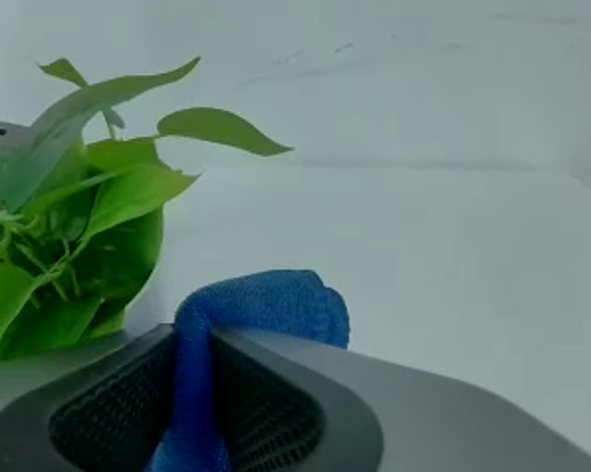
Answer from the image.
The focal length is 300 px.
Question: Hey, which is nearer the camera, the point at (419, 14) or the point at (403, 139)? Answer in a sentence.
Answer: In the comparison between the point at (419, 14) and the point at (403, 139), the closer to the camera is the point at (419, 14).

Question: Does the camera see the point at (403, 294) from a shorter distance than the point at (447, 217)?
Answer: no

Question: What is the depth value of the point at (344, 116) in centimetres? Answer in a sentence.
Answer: In this image, the depth of the point at (344, 116) is roughly 39.4 cm.

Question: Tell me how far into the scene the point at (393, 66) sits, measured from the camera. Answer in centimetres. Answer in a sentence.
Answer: From the lens, the point at (393, 66) is about 35.1 cm away.

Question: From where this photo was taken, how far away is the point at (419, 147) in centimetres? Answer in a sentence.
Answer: Looking through the camera, the point at (419, 147) is about 40.0 cm away.

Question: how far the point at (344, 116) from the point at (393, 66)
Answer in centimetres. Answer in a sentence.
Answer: The distance of the point at (344, 116) from the point at (393, 66) is about 9.1 cm.

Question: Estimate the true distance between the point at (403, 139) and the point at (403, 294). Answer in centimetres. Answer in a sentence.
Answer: The distance of the point at (403, 139) from the point at (403, 294) is about 24.5 cm.

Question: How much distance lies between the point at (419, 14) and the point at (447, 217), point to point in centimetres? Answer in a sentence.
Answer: Measured in 3D, the distance from the point at (419, 14) to the point at (447, 217) is 27.0 cm.

